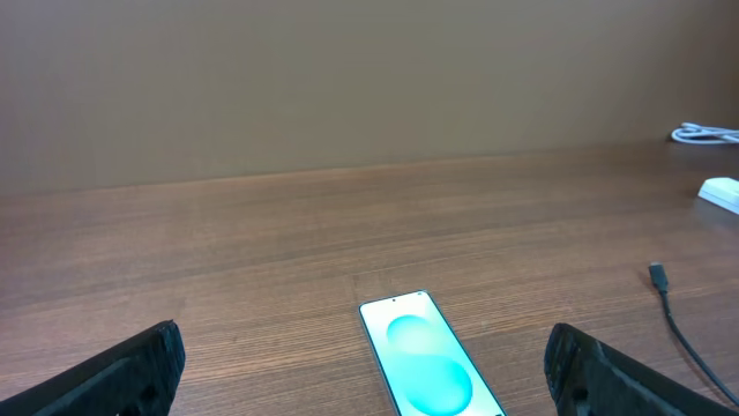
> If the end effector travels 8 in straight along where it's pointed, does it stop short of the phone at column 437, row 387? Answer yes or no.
no
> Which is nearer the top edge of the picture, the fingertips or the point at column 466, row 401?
the fingertips
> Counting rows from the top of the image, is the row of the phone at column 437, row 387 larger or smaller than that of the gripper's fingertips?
larger
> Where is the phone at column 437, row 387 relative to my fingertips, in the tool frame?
right 4.9 cm, down 16.2 cm, forward 11.4 cm
